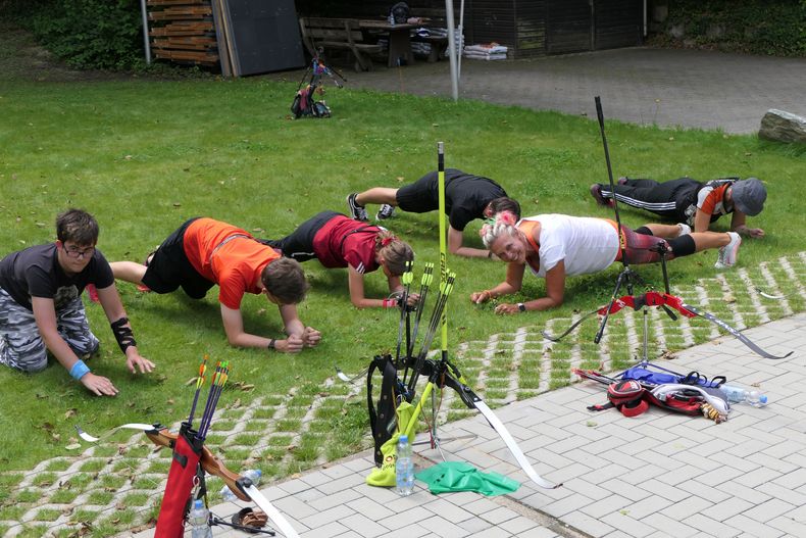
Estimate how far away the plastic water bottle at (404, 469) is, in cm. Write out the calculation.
Endpoints: (403, 434), (405, 496)
True span ≈ 31.0 cm
Apparent span = √((405 − 403)² + (496 − 434)²) = 62 px
Focal length ≈ 980 px
Depth = focal length × true span ÷ apparent span = 980 × 31.0 ÷ 62 = 490.0 cm
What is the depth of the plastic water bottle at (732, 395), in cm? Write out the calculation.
Endpoints: (718, 389), (746, 396)
True span ≈ 17.2 cm
Apparent span = √((746 − 718)² + (396 − 389)²) = 29 px
Depth = focal length × true span ÷ apparent span = 980 × 17.2 ÷ 29 = 581.2 cm
